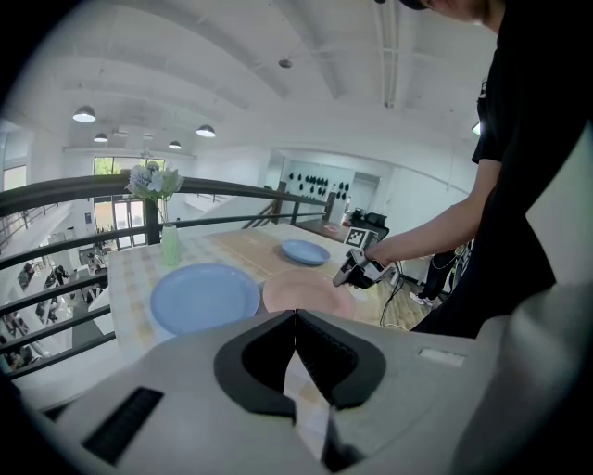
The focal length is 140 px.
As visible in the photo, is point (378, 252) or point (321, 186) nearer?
point (378, 252)

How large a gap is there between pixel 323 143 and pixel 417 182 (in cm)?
215.0

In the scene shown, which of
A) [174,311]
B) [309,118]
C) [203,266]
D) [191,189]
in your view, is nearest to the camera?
[174,311]

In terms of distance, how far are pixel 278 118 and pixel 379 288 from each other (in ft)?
14.725

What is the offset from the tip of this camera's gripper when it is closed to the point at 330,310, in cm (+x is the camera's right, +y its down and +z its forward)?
(9.1, 15.1, 26.1)

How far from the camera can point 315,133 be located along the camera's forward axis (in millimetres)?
2787

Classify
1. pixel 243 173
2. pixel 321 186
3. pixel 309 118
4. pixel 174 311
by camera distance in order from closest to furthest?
1. pixel 174 311
2. pixel 309 118
3. pixel 243 173
4. pixel 321 186

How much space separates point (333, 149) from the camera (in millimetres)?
2739

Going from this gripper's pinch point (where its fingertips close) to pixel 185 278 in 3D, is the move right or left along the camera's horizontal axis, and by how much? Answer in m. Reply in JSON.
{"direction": "left", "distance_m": 0.301}

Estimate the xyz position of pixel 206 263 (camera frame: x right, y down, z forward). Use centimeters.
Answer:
(-26.8, 7.5, 37.7)

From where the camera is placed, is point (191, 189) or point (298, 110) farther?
point (298, 110)

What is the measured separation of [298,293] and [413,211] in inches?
122.22

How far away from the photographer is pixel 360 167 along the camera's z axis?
3.564 m

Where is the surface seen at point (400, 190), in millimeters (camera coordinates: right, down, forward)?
(2120, -979, 2377)

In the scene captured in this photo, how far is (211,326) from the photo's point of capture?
0.239 m

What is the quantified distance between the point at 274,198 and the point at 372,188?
3858 mm

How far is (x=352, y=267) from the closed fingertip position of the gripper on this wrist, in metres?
0.323

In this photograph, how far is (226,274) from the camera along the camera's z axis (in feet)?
1.252

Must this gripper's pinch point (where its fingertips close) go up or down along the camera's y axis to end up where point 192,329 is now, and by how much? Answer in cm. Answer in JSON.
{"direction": "down", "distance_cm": 12.4}

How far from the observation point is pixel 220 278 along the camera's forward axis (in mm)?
367

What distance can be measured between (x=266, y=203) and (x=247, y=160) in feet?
5.949

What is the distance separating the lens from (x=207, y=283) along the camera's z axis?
0.339 meters

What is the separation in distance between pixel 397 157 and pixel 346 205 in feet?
7.401

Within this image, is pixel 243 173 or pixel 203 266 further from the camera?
pixel 243 173

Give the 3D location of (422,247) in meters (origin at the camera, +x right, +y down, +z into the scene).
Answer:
(0.310, 0.020, 0.274)

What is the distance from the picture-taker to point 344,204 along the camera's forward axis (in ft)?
14.585

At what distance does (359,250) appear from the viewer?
365 millimetres
